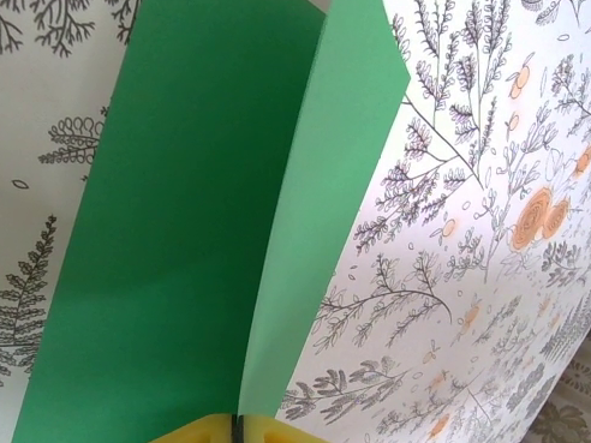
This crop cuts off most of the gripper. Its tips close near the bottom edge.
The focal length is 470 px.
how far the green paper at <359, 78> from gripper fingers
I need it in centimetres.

10.1 centimeters

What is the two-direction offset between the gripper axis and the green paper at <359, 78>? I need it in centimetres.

right: 3.5 centimeters, up: 6.2 centimeters

